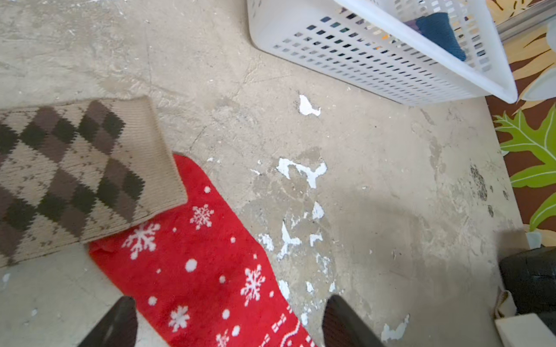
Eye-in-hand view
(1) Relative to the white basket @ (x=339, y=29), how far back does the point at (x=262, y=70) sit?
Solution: about 1.6 inches
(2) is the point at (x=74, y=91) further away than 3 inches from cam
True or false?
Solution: true
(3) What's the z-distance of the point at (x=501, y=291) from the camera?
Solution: about 18.8 inches
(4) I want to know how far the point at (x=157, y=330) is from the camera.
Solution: about 6.4 inches
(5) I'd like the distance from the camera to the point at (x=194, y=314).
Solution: about 6.8 inches
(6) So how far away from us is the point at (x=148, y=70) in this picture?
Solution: about 7.6 inches
